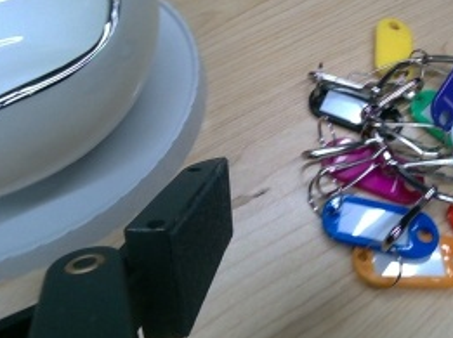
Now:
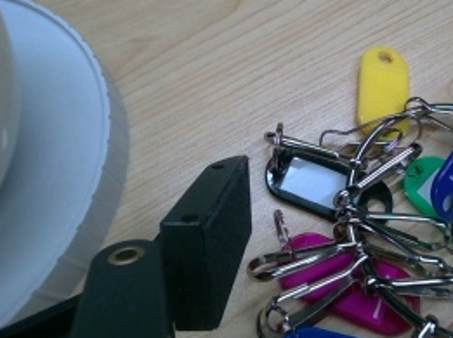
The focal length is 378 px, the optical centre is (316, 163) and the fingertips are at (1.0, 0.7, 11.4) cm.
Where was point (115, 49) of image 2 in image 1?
[190, 19]
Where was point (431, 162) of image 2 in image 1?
[430, 94]
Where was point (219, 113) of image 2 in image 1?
[271, 62]
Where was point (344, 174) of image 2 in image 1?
[366, 101]
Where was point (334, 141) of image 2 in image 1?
[357, 81]
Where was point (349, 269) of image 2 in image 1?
[373, 157]
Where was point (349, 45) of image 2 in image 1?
[367, 18]
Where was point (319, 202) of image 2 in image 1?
[349, 119]
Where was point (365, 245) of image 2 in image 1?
[384, 141]
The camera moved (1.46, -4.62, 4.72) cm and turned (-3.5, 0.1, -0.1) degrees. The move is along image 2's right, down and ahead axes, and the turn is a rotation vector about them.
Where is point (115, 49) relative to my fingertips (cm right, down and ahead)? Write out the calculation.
Same point in image 1: (190, 19)
Lens distortion: small
Without the rotation = (190, 19) rotated by (3.5, -0.1, 0.1) degrees = (186, -8)
Disparity in x = 186 - 115 = 71 px
Pixels from centre = 186 - 316 = -130 px
Depth = (focal length × move right - pixels from centre × move ahead) / disparity = (378 × 1.46 - (-130) × 4.72) / 71 = (551.88 - (-613.6)) / 71 = 1165.48 / 71 = 16.4 cm
Right of the camera = (x - centre x) × depth / focal length = (115 - 316) × 16.4 / 378 = -8.7 cm
Down from the camera = (y - centre y) × depth / focal length = (49 - 163) × 16.4 / 378 = -4.9 cm
From the fingertips = (right, down, depth) - fingertips = (-8.7, -4.9, 16.4) - (1.0, 0.7, 11.4) = (-9.7, -5.6, 5.0) cm
Is that point where the fingertips would close? no
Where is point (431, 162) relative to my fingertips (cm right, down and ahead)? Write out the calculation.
Same point in image 1: (430, 94)
Lens distortion: small
Without the rotation = (430, 94) rotated by (3.5, -0.1, 0.1) degrees = (431, 70)
Disparity in y = 70 - 162 = -92 px
Pixels from centre = 70 - 163 = -93 px
Depth = (focal length × move down - pixels from centre × move ahead) / disparity = (378 × (-4.62) - (-93) × 4.72) / (-92) = (-1746.36 - (-438.96)) / (-92) = -1307.4 / (-92) = 14.2 cm
Right of the camera = (x - centre x) × depth / focal length = (431 - 316) × 14.2 / 378 = 4.3 cm
Down from the camera = (y - centre y) × depth / focal length = (162 - 163) × 14.2 / 378 = 0.0 cm
From the fingertips = (right, down, depth) - fingertips = (4.3, 0.0, 14.2) - (1.0, 0.7, 11.4) = (3.3, -0.7, 2.8) cm
Is that point where the fingertips would close? no
